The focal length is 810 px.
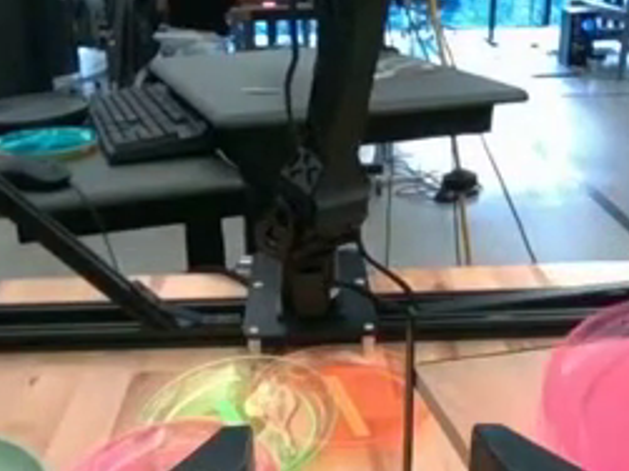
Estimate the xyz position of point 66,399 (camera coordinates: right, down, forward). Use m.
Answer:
(-0.215, 0.142, 0.688)

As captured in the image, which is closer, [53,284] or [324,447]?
[324,447]

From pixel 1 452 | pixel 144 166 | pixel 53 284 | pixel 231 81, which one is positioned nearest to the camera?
pixel 1 452

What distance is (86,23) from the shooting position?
5.195 meters

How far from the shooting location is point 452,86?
1.235 m

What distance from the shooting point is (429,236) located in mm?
3238

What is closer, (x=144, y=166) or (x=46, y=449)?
(x=46, y=449)

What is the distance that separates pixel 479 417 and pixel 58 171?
824 mm

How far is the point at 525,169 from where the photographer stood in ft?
13.850

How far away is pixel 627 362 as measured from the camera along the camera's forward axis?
0.399 m

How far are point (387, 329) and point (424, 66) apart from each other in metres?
0.729

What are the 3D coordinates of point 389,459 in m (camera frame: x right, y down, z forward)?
(0.056, 0.168, 0.600)

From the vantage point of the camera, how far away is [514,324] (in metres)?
0.783

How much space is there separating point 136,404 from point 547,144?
4.287 metres

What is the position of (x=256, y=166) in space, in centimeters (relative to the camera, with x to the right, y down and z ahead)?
(-7.8, -9.1, 111.0)

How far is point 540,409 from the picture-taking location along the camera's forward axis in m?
0.386

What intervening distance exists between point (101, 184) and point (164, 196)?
0.282 feet

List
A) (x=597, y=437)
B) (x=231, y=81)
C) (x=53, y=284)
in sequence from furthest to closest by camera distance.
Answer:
1. (x=231, y=81)
2. (x=53, y=284)
3. (x=597, y=437)

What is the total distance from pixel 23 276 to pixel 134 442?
1.290 feet

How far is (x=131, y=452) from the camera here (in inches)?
24.00

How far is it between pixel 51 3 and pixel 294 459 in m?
5.172

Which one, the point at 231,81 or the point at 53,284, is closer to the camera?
the point at 53,284

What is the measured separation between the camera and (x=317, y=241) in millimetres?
745
